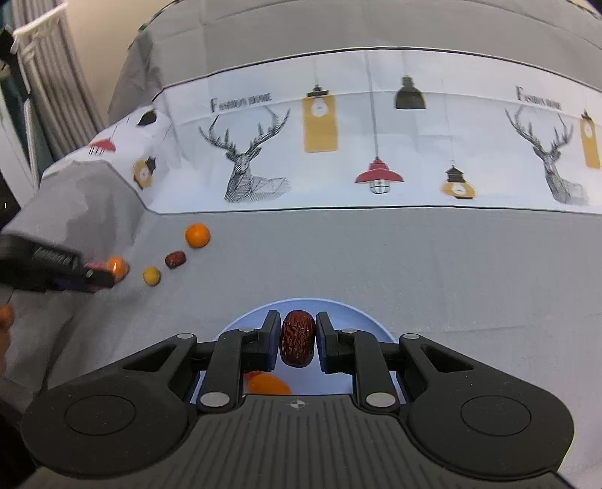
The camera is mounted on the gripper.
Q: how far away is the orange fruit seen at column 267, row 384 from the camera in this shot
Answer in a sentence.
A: The distance between the lens and the orange fruit seen at column 267, row 384 is 21.9 cm.
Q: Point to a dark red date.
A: column 298, row 337
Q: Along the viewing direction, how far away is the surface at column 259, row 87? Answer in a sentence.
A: The picture puts the surface at column 259, row 87 at a depth of 47.3 cm.
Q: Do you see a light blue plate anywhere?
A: Yes
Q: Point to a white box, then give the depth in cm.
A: No white box in view, so I can't say.
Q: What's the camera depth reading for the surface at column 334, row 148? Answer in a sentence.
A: Measured from the camera, the surface at column 334, row 148 is 47.0 cm away.
